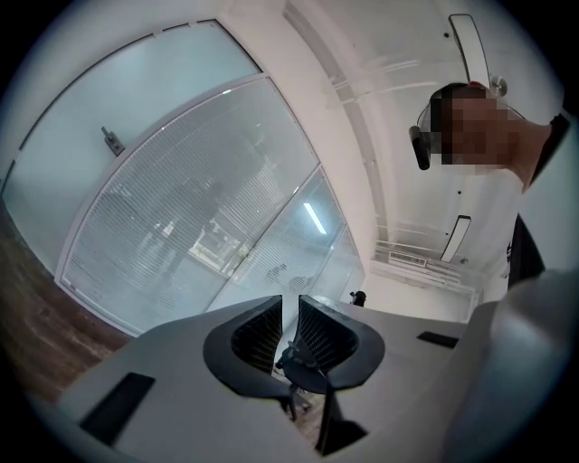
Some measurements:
Which one's nearer, point x=412, y=198 or point x=396, y=303?

Point x=412, y=198.

Q: distance between point x=396, y=303 and point x=327, y=273 in meters?

Best guess: 2.52 m.

Between point x=296, y=155 and point x=401, y=212, which is further from where the shot was taken?

I'd go with point x=401, y=212.

Estimate how far from the lens point x=327, y=273 is. Answer in meters.

I'd estimate 1.81 m.

Can you see whether point x=354, y=195 or point x=242, y=296 is farther from the camera?

Point x=354, y=195 is farther.

